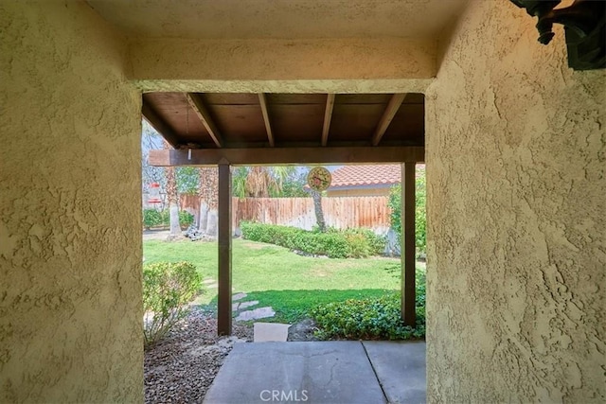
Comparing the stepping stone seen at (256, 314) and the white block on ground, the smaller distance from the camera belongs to the white block on ground.
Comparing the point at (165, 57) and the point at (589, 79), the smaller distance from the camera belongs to the point at (589, 79).
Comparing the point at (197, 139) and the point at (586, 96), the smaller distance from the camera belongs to the point at (586, 96).
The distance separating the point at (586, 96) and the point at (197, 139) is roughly 3.32 meters.
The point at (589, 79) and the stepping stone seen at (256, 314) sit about 4.28 meters from each other.
